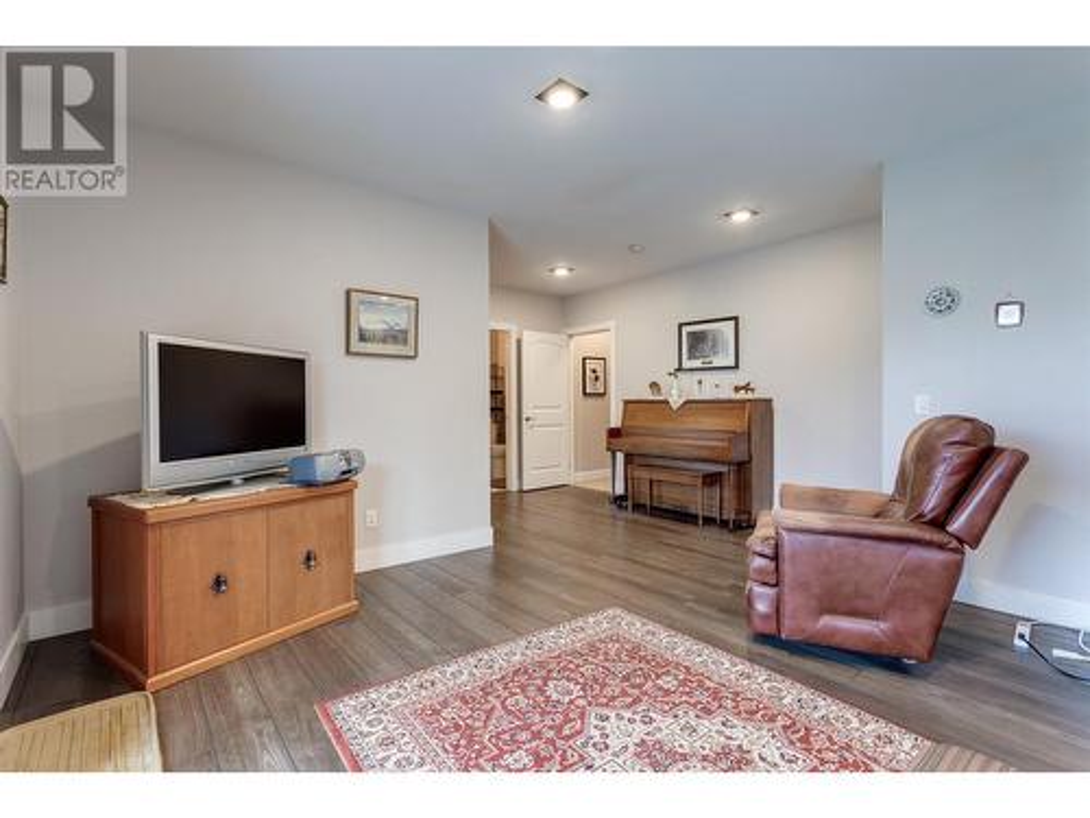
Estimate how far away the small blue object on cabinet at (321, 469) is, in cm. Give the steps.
Opposite edges: (286, 473), (365, 462)
Real size ~ 37.4 cm
Apparent size = sqrt((365 - 286)**2 + (473 - 462)**2) = 80 px
Focal length ~ 510 px
Depth = focal length * real size / apparent size = 510 * 37.4 / 80 = 238.4 cm
